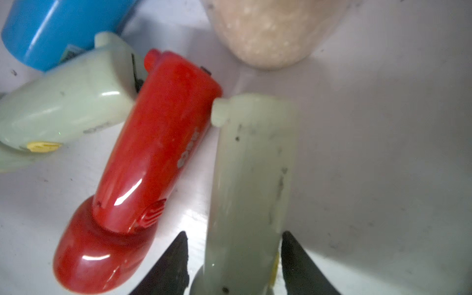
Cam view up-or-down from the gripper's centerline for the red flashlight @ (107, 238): up
